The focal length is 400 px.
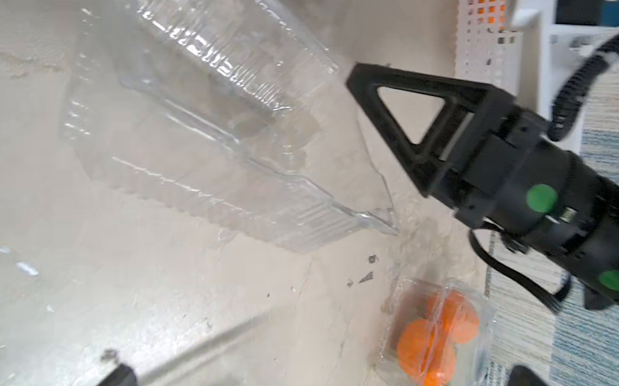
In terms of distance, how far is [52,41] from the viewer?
7.13 inches

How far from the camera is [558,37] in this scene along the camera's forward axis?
0.211m

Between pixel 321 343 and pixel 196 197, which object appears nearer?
pixel 196 197

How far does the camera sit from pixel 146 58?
21.2cm

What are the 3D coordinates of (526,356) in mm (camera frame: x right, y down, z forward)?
(386, 268, 727)

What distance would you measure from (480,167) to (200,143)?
0.524ft

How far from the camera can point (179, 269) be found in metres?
0.252

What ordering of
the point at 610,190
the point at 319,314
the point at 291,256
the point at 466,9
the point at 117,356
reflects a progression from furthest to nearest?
the point at 466,9 > the point at 319,314 > the point at 291,256 > the point at 117,356 > the point at 610,190

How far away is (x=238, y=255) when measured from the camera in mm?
283

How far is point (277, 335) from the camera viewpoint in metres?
0.329

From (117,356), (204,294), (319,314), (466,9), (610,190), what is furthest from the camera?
(466,9)

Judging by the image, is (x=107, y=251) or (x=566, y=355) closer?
(x=107, y=251)

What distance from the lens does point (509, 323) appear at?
0.740m

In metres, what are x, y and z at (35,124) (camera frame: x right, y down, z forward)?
(-0.122, -0.030, 0.184)

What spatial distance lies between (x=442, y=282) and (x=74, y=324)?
0.454m

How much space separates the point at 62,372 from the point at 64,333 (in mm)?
19

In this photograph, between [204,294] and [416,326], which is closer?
[204,294]

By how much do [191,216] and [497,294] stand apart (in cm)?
66.9

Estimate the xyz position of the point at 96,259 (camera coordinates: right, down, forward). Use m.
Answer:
(-0.108, 0.031, 0.215)

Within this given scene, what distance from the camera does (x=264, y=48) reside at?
0.866 ft

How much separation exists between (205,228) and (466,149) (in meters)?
0.162

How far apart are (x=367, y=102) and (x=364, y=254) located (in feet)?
0.653

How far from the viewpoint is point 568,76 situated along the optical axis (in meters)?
0.218
